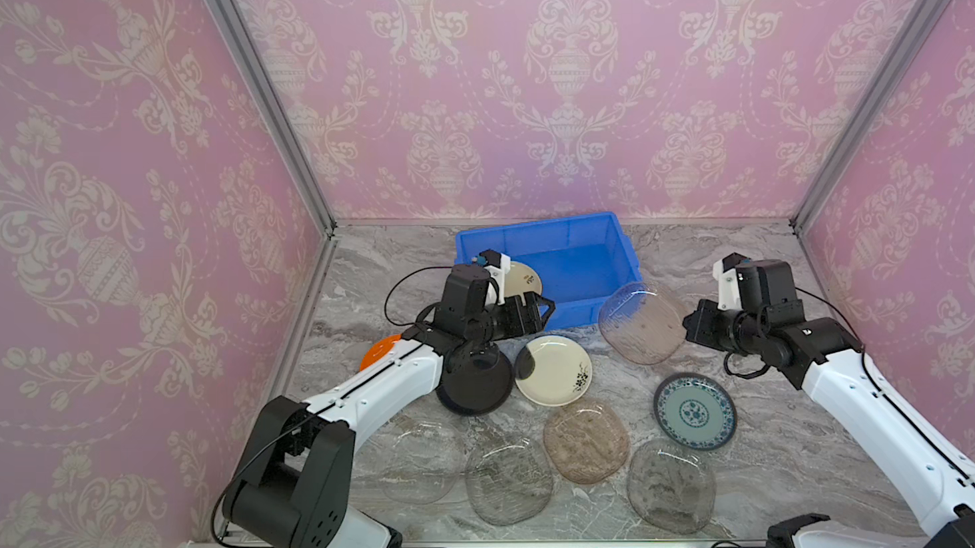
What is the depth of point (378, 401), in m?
0.527
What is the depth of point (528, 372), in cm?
97.3
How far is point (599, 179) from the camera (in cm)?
117.3
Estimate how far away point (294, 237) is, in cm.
114.8
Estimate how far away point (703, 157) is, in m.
1.123
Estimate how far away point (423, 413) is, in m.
0.926
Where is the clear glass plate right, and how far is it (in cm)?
(666, 475), 84.9 cm
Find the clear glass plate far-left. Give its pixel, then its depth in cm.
(425, 469), 86.1 cm
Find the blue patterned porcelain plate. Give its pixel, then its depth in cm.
(692, 410), 92.1 cm
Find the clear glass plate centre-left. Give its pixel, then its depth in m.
(509, 483), 0.845 m
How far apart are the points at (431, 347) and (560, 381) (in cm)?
39.7
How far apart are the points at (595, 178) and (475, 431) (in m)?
0.629
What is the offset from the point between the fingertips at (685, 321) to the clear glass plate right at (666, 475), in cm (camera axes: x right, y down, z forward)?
-2.8, 26.6, 1.8
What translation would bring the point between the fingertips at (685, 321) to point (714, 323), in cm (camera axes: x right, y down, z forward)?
1.0, -0.8, -10.7
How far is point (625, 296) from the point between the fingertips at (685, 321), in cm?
11.0
